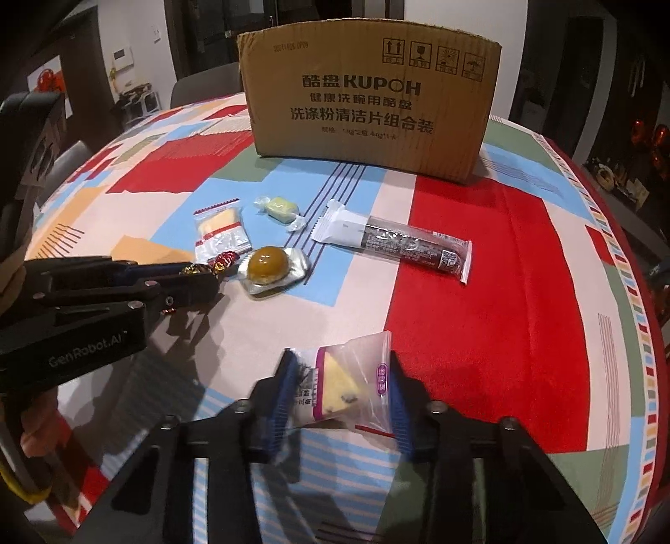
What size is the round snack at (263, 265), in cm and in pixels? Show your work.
Physical size ≈ 2.5 cm
Endpoints: (248, 265), (289, 265)
Size in the image = 289 − 248 = 41 px
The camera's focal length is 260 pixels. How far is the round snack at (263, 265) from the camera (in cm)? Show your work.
Depth = focal length × physical size ÷ size in the image = 260 × 2.5 ÷ 41 = 15.9 cm
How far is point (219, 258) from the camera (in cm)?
16.0
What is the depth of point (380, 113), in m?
0.187
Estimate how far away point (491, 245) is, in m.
0.175
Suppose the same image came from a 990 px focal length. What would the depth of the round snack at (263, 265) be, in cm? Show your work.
Depth = focal length × physical size ÷ size in the image = 990 × 2.5 ÷ 41 = 60.4 cm
